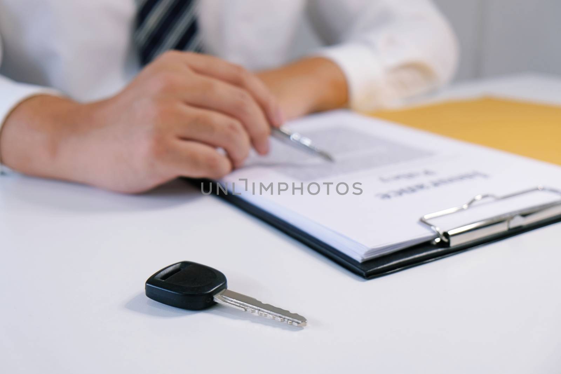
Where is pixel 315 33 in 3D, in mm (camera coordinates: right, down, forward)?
(95, -416, 1362)

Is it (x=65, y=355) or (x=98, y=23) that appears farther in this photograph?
(x=98, y=23)

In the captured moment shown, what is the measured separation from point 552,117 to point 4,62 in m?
0.93

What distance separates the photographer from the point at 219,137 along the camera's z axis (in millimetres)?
528

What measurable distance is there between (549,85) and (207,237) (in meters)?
0.92

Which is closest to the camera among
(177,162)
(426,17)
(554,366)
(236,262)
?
(554,366)

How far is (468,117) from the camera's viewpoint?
768 millimetres

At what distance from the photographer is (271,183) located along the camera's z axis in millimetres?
506

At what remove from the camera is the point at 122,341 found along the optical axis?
0.29 m

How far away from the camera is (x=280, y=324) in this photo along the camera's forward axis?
0.31 meters

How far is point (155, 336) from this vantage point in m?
0.30

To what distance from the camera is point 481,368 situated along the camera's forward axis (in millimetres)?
261

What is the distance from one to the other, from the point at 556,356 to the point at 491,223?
5.8 inches

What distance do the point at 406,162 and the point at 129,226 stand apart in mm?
295

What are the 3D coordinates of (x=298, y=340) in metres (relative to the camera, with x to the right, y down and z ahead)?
(0.01, 0.09, 0.29)

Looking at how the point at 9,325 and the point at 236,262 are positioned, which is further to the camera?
the point at 236,262

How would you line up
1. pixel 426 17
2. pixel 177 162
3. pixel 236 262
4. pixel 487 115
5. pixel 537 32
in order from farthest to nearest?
pixel 537 32 → pixel 426 17 → pixel 487 115 → pixel 177 162 → pixel 236 262

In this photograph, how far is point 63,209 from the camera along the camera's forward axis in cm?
51

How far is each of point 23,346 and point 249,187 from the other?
258 mm

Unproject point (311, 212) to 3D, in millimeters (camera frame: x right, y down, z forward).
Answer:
(27, 22, 429)

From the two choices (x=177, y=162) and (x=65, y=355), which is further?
(x=177, y=162)

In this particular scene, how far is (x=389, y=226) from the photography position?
393 mm

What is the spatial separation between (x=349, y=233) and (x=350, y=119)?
1.38 feet
